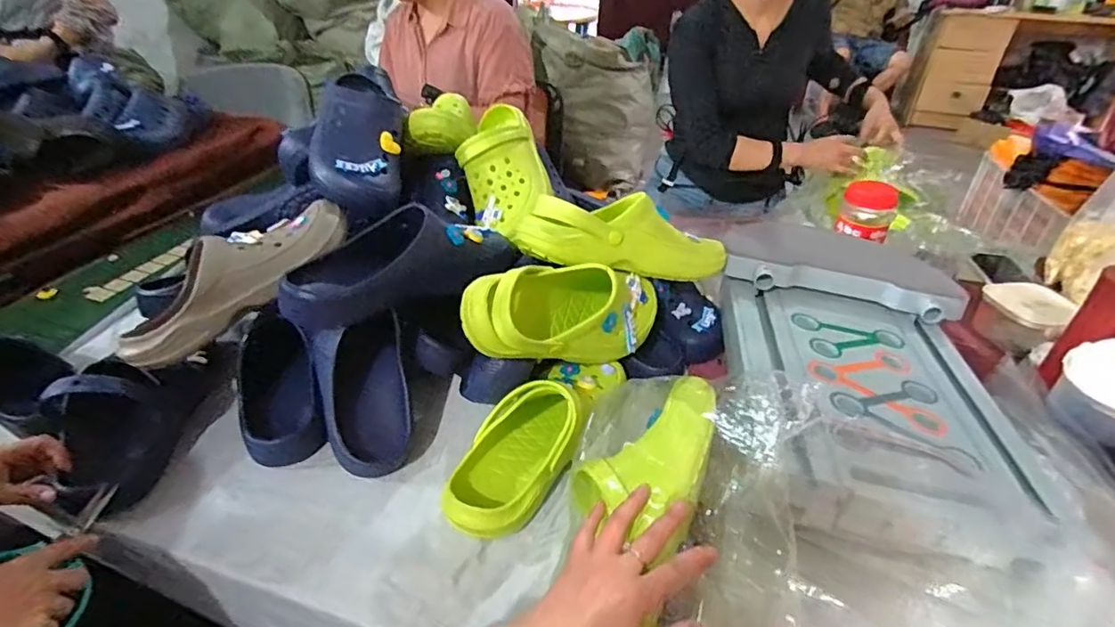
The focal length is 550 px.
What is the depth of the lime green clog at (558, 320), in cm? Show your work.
Edge pixels: (459, 313), (657, 313)
True size ≈ 23.7 cm
Size in pixels = 657 − 459 = 198 px
Depth = focal length × true size ÷ size in pixels = 550 × 23.7 ÷ 198 = 65.8 cm
